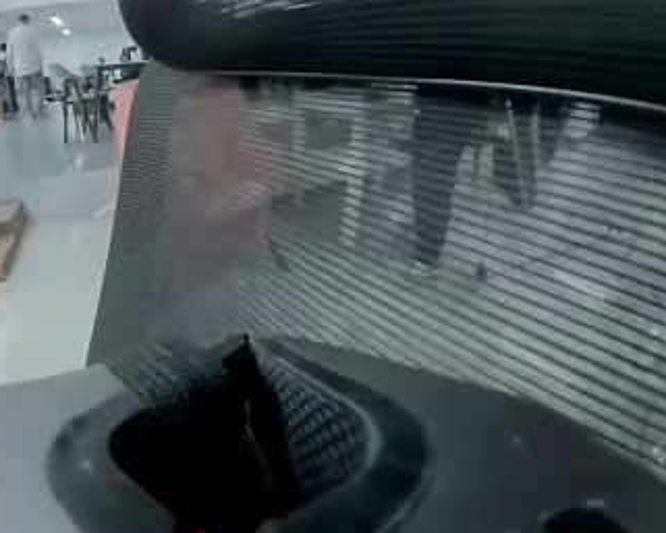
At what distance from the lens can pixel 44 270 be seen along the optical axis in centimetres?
119.2

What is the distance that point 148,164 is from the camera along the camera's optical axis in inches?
9.43

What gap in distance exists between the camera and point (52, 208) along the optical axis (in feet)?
4.96

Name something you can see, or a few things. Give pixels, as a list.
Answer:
- dark strap (210, 521)

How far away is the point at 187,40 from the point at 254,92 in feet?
0.18

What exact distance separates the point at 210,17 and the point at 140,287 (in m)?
0.24

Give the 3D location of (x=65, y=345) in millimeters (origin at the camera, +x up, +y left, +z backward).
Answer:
(-372, 989, -951)

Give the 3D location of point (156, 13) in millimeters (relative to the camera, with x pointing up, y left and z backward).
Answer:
(158, 105, -133)

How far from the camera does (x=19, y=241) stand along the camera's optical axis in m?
1.29

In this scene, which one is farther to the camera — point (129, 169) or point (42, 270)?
point (42, 270)

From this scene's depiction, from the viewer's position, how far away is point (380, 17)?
99 millimetres

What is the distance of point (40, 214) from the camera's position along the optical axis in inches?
57.81

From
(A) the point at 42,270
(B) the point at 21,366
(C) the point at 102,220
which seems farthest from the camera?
(C) the point at 102,220

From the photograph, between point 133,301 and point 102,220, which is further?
point 102,220

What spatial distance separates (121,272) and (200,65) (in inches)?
8.37

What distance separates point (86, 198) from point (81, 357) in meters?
1.27

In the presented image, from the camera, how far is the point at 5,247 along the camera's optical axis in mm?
1107

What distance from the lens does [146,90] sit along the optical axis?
225 millimetres
